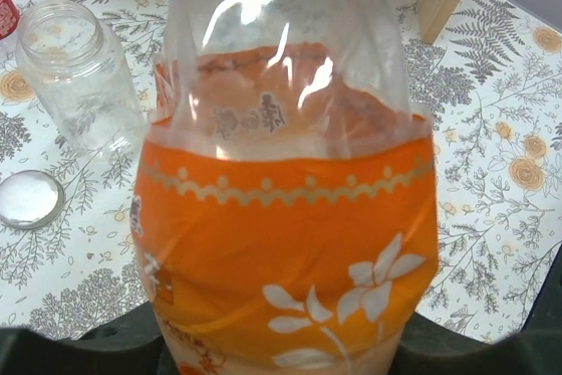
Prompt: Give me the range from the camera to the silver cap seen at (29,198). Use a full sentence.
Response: Looking through the camera, the silver cap seen at (29,198) is about 335mm away.

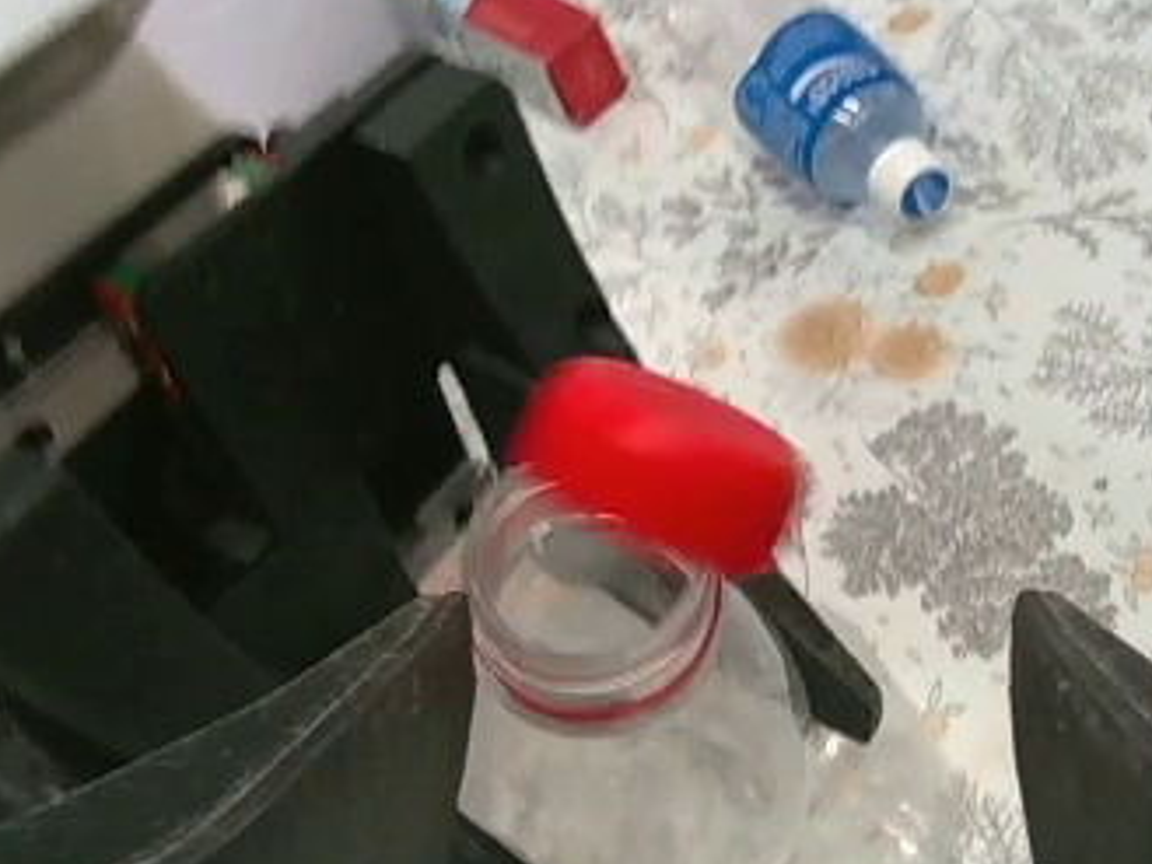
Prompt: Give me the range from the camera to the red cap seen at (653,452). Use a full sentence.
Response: Looking through the camera, the red cap seen at (653,452) is about 149mm away.

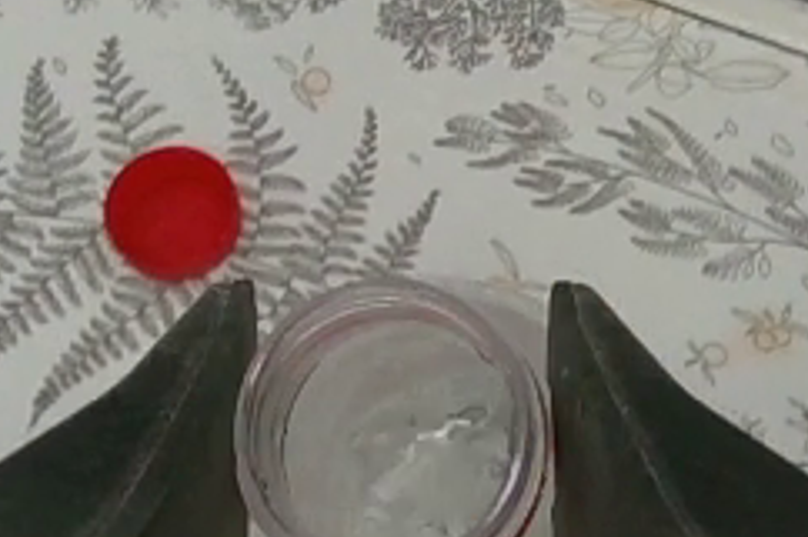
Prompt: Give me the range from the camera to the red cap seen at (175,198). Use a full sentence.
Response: Looking through the camera, the red cap seen at (175,198) is about 315mm away.

